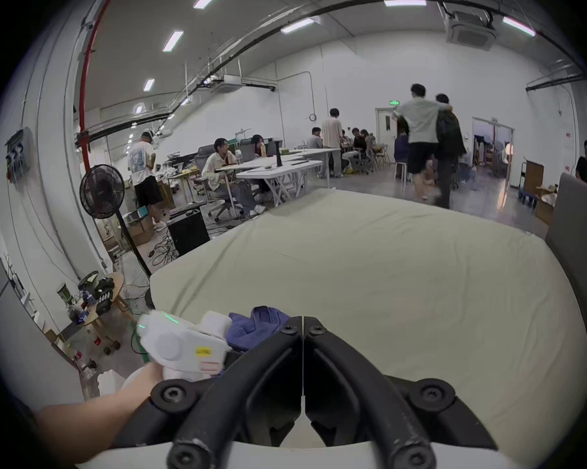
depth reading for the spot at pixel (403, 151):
122.3 inches
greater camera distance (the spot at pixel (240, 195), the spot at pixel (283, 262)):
The spot at pixel (240, 195)
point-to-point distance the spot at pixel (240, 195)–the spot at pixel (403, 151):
127.2 inches
